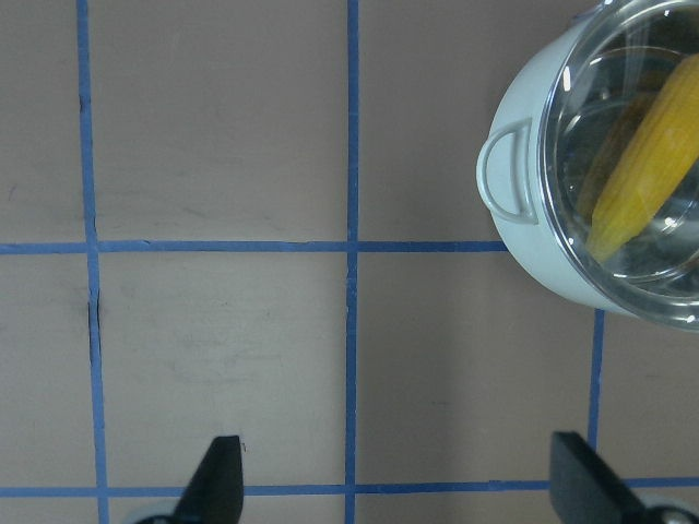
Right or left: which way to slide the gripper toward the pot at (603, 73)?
right

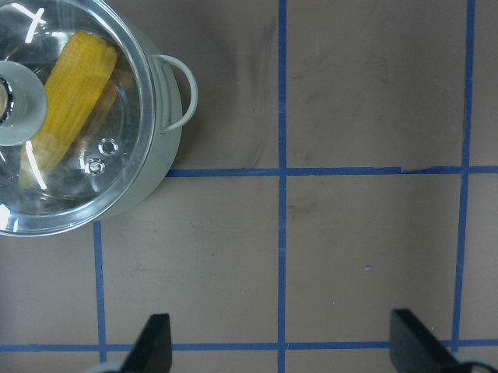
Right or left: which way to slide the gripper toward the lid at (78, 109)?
left

